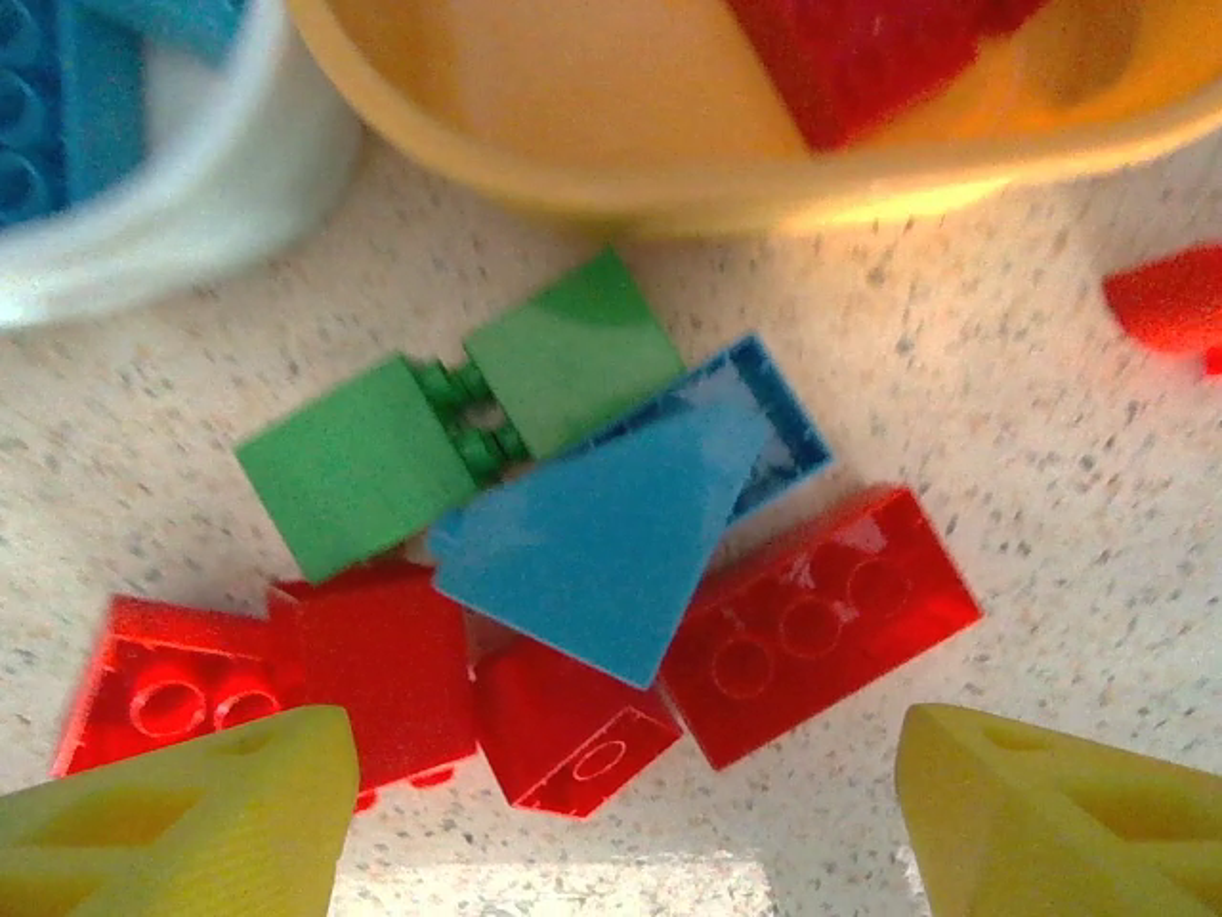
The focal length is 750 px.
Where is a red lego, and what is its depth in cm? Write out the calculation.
Location: (860, 591)
Edge pixels: (673, 698), (938, 542)
Apparent span = sqrt((938 - 673)^2 + (698 - 542)^2) = 308 px
Physical span: about 6.3 cm
Depth = focal length * physical span / apparent span = 750 * 6.3 / 308 = 15.3 cm
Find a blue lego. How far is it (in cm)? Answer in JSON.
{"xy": [587, 553], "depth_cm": 11.9}
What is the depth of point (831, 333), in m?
0.173
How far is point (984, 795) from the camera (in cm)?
7.4
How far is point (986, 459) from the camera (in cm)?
17.3
